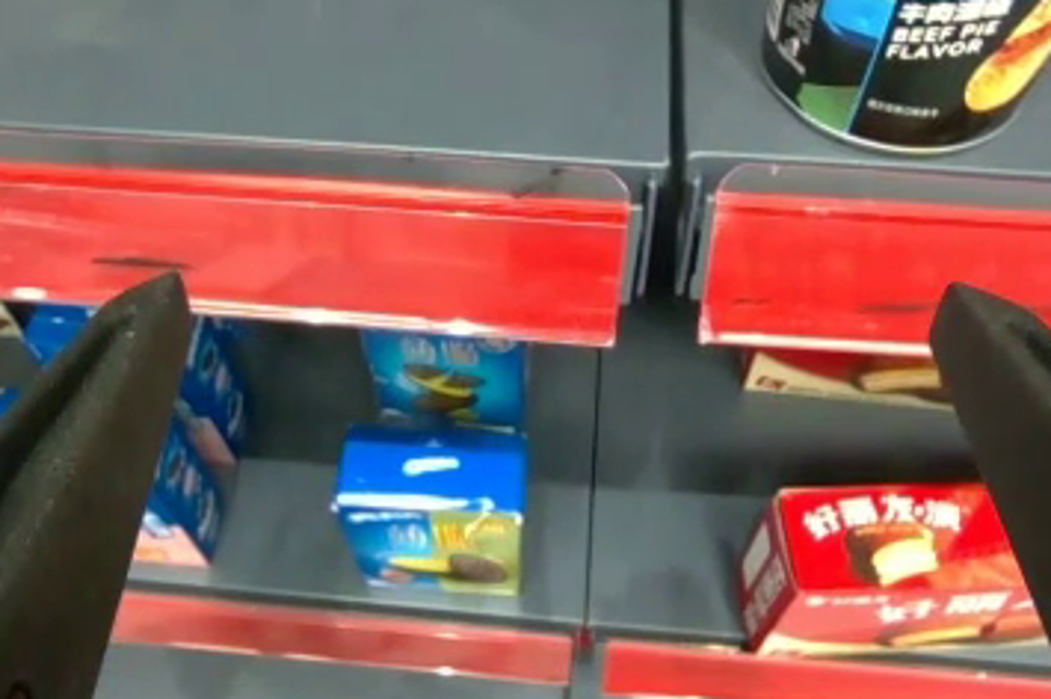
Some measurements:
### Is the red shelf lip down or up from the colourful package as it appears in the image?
Down

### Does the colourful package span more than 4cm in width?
Yes

